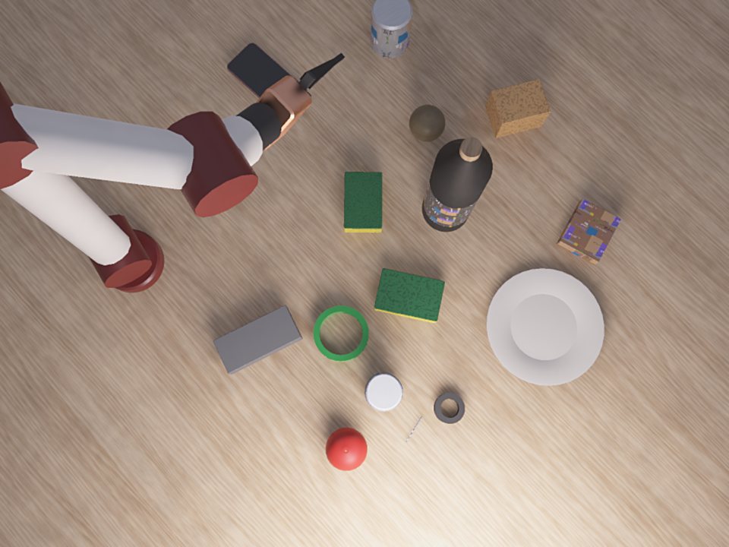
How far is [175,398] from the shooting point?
119.9 centimetres

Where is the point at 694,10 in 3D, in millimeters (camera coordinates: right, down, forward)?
(643, -512, 1337)

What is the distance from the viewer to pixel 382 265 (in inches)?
48.94

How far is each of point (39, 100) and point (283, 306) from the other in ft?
2.042

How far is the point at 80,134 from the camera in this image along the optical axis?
0.708 m

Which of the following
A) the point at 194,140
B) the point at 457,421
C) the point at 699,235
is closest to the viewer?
the point at 194,140

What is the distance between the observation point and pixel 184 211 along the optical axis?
1262 mm

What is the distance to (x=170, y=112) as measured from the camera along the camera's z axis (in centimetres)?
129.7

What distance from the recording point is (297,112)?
88.2 centimetres

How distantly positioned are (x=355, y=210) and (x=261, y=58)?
13.97 inches

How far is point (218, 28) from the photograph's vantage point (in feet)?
4.361

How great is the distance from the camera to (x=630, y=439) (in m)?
1.187

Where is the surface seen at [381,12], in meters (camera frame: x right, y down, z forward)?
(0.030, -0.462, 1.215)

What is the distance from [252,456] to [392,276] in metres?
0.395

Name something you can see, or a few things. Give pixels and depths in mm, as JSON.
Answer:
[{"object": "sponge", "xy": [363, 201], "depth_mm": 1231}, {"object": "ball", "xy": [427, 123], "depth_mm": 1226}]

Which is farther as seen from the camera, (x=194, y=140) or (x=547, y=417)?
(x=547, y=417)

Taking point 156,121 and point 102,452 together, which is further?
point 156,121

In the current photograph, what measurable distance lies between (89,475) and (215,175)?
0.686 metres
